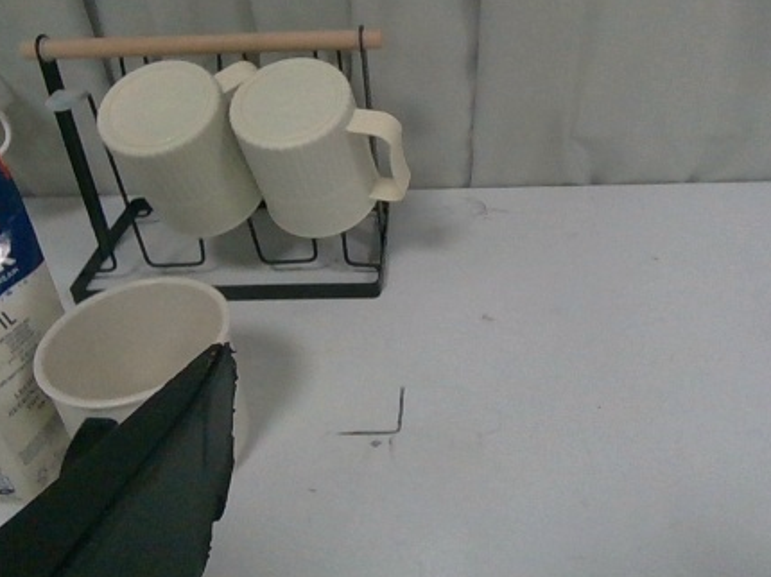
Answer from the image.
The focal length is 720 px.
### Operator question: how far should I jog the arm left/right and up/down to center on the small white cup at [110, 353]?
Slide 0.196 meters to the left and 0.214 meters down.

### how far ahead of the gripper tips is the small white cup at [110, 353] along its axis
Looks like 0.225 meters.

